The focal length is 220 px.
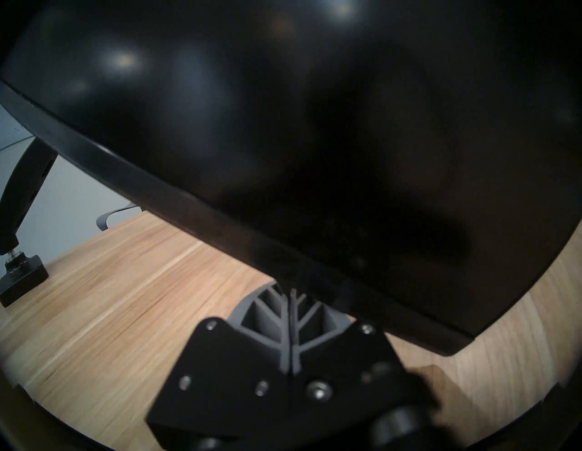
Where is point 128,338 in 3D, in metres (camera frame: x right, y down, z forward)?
(-0.107, 0.079, 0.130)

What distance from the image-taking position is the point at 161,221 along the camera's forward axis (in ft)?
1.217

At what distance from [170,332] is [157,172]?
0.111 metres

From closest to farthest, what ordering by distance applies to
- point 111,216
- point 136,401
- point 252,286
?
point 136,401, point 252,286, point 111,216

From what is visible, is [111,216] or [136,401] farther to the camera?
[111,216]

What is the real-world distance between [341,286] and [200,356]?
0.051m

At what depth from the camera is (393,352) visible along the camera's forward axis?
6.2 centimetres

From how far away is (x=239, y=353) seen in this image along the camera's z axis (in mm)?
62

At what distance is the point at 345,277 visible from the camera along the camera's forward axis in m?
0.077

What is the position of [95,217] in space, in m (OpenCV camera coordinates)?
(-1.262, -0.026, 1.287)

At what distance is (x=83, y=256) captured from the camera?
0.950 feet

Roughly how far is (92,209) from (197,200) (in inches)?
68.16

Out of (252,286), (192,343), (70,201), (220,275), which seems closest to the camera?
(192,343)

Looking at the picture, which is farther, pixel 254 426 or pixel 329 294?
pixel 329 294

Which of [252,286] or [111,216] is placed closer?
[252,286]

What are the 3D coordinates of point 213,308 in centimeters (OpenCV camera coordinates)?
(-5.1, 6.0, 14.8)

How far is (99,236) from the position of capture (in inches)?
14.64

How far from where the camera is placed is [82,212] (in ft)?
3.992

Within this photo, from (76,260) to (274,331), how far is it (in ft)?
1.221

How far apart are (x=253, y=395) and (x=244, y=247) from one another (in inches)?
1.79

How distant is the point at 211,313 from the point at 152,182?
0.102 metres

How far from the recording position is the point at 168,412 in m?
0.043

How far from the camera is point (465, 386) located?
7.1 centimetres
